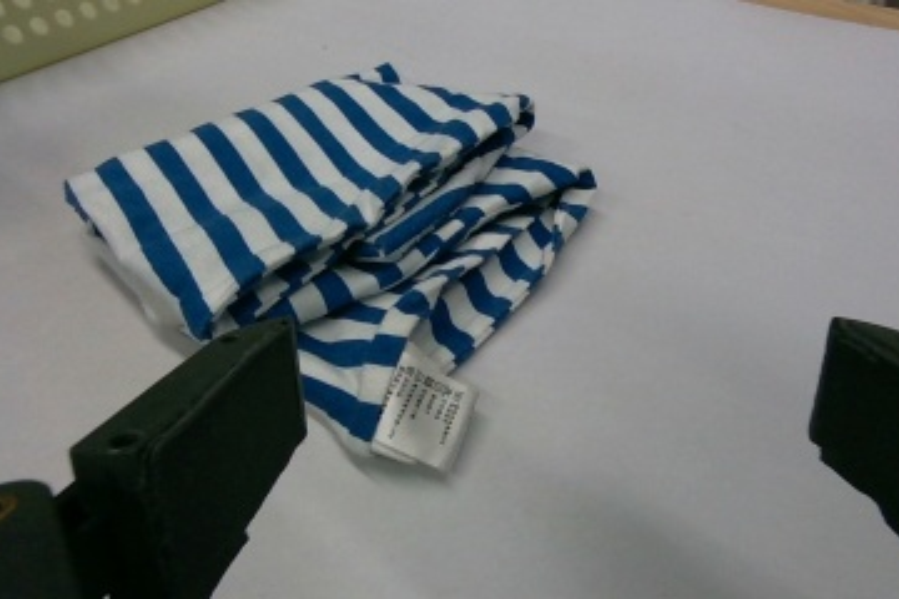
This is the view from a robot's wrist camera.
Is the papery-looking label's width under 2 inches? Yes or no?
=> Yes.
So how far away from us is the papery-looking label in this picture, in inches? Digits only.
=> 6
